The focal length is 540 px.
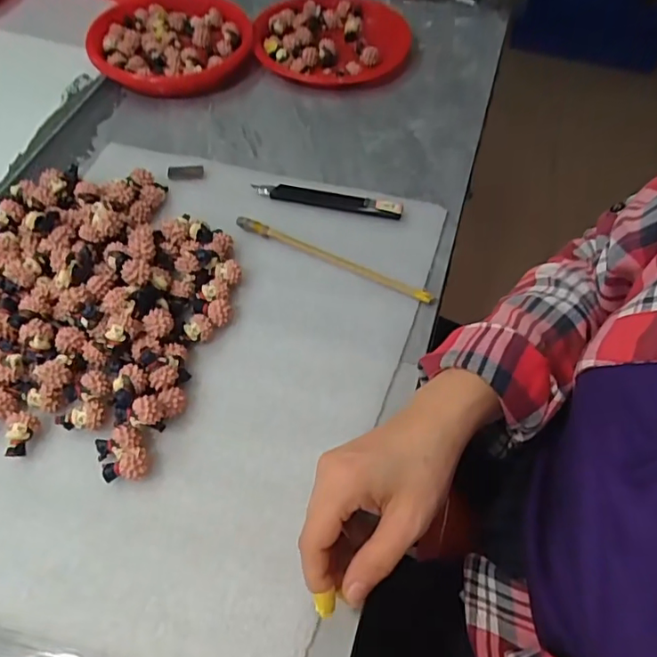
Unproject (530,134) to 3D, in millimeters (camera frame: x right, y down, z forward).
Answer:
(377, -362, 1003)

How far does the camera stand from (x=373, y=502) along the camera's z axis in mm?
287

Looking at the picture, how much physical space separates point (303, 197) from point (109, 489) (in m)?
0.296

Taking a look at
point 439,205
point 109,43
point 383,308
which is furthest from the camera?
point 109,43

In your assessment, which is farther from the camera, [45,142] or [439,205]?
[45,142]

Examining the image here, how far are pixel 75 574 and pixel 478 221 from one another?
996 mm

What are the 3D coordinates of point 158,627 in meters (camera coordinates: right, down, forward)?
(-0.099, 0.174, 0.313)

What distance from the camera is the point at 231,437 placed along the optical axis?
0.378 metres

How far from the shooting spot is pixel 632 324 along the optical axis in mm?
283

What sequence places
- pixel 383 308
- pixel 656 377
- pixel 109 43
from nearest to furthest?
pixel 656 377, pixel 383 308, pixel 109 43

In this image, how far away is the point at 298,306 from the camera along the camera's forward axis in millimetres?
440

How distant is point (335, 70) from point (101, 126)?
0.269 meters

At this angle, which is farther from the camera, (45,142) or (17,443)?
(45,142)

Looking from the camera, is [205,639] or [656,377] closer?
[656,377]

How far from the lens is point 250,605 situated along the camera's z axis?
31.8cm

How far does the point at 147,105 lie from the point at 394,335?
0.414 meters

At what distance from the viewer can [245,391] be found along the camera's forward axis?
1.300 ft

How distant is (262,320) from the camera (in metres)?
0.434

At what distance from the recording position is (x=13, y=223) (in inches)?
18.15

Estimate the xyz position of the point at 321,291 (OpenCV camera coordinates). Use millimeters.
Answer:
(-6, -31, 449)

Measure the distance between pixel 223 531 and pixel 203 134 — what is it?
0.415 meters

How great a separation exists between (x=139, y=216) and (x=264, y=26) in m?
0.365

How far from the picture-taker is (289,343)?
0.422 meters
